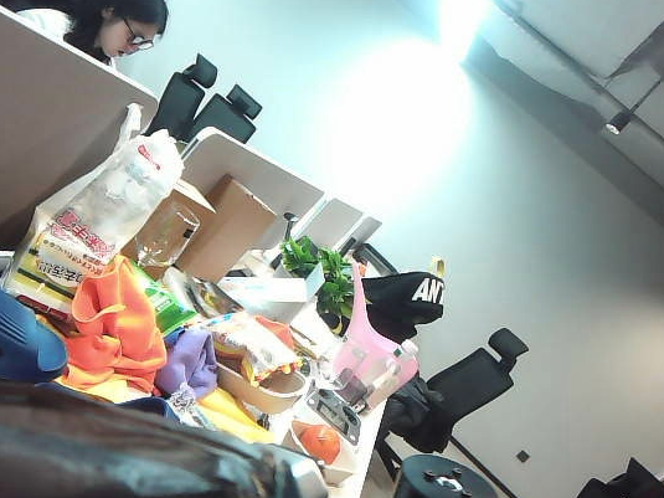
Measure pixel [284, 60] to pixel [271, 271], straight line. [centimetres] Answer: 350.1 cm
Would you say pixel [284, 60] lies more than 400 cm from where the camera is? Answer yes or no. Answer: yes
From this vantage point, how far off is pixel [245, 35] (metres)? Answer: 5.179 m
